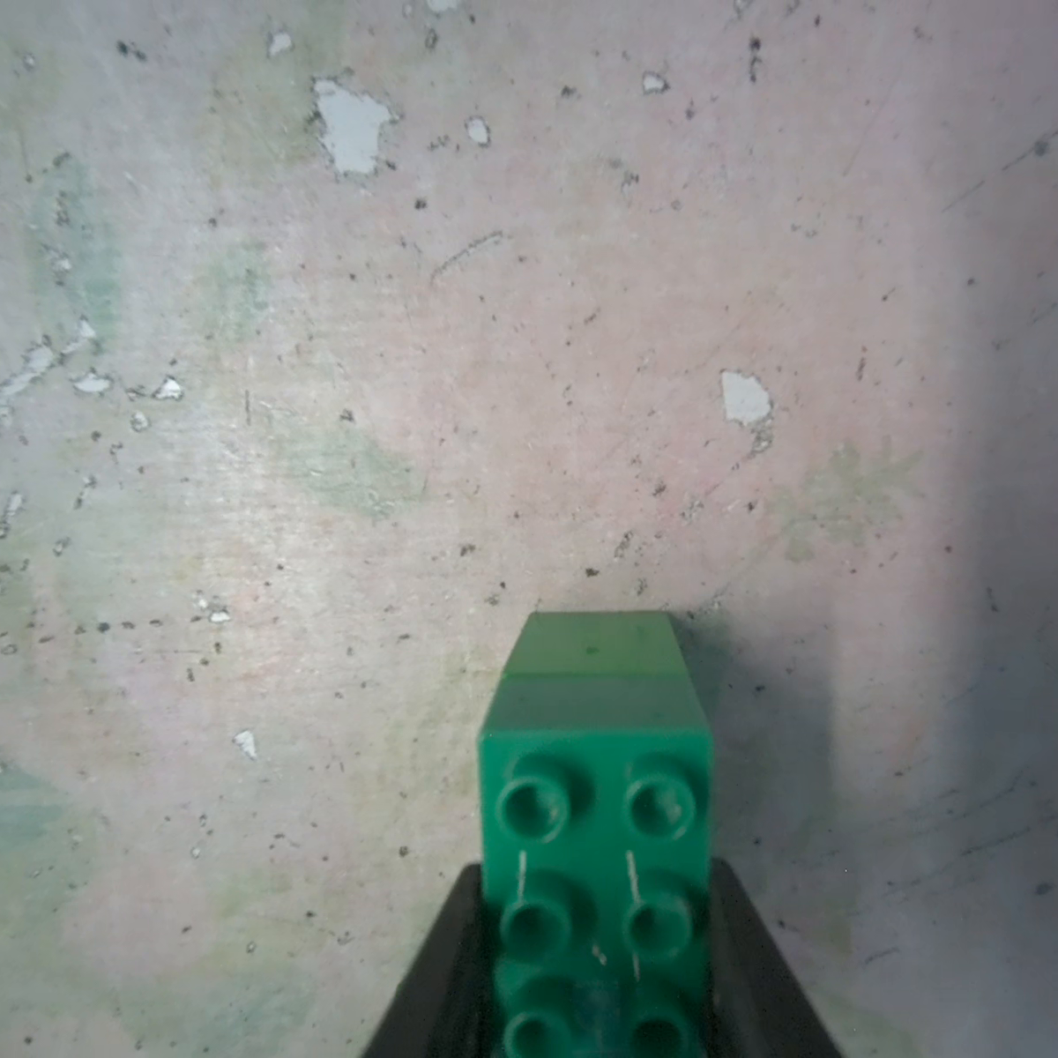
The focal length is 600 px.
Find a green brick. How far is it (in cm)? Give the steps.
Location: (592, 740)
Edges: (483, 835), (710, 835)
Size in the image = 710 - 483 = 227 px
True size ~ 3.1 cm
Distance = focal length * true size / size in the image = 600 * 3.1 / 227 = 8.2 cm
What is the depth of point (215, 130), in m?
0.120
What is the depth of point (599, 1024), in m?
0.081
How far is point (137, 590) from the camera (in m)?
0.136
